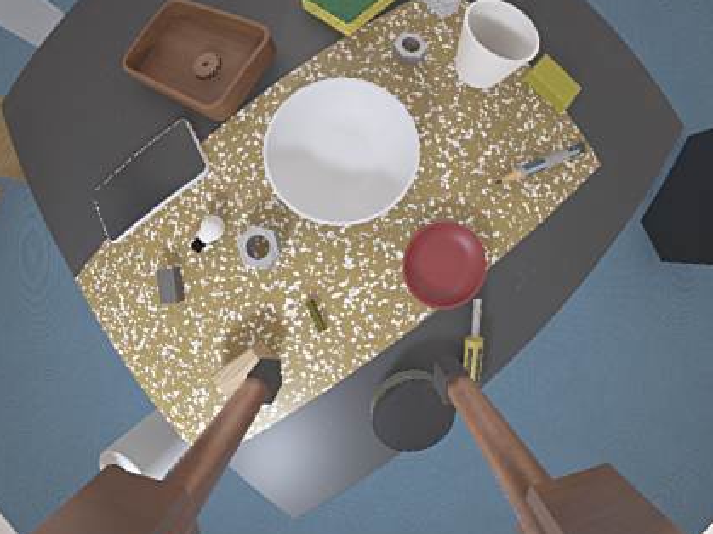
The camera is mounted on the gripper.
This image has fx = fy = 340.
the nut at pixel (249, 250) camera range: 32.2 centimeters.
depth to the bulb at pixel (208, 233): 30.9 centimeters.
the bowl at pixel (341, 152) depth: 32.2 centimeters.
spatial distance the bulb at pixel (208, 233) to the spot at (577, 357): 141.7 centimeters.
camera depth of the can at pixel (410, 412): 30.7 centimeters.
the spot at (97, 193) range from camera: 32.2 centimeters.
